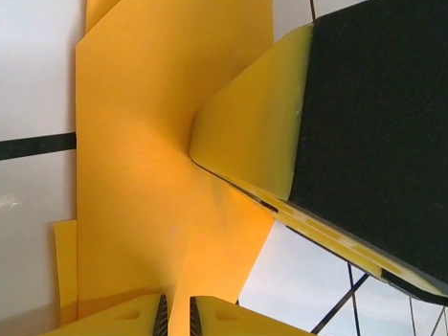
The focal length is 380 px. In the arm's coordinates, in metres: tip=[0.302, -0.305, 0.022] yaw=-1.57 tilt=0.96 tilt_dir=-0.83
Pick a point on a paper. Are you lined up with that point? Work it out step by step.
Paper: pixel (146, 134)
Where the gripper would land, going straight down: (143, 304)
Offset right in the image ≈ -0.001 m
Offset up in the image ≈ 0.047 m
Image right, in the arm's axes = (cos(yaw), sin(yaw)) = (cos(-1.57), sin(-1.57)) = (0.001, -1.000)
Image up, in the arm's axes = (-sin(yaw), cos(yaw)) = (1.000, 0.001)
Move = offset right × image right + offset up × image up = -0.001 × (0.001, -1.000) + 0.047 × (1.000, 0.001) = (0.047, 0.001) m
Target = tip + move = (0.302, -0.305) + (0.047, 0.001) = (0.349, -0.304) m
Length of the move = √(0.047² + 0.001²) = 0.047 m
Lined up (within 0.02 m)? 0.047 ≥ 0.02, so no
